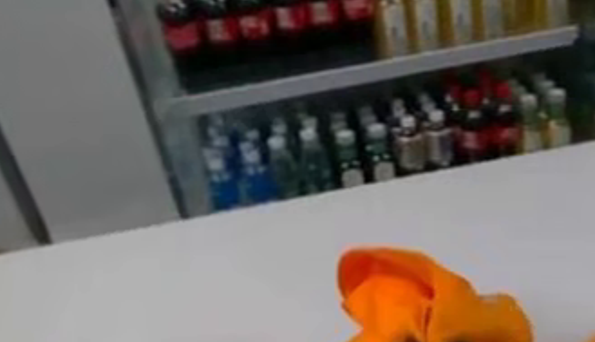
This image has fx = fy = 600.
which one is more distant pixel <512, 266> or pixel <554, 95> pixel <554, 95>
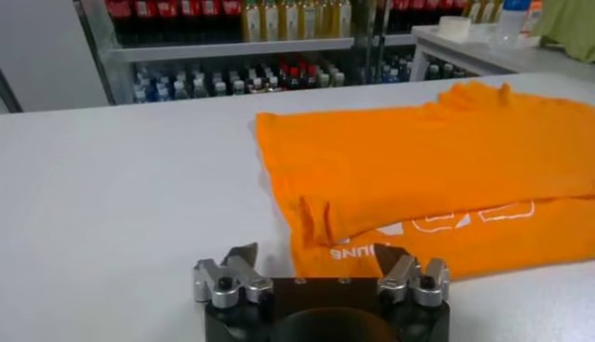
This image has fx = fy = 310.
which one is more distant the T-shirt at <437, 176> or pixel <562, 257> T-shirt at <437, 176>
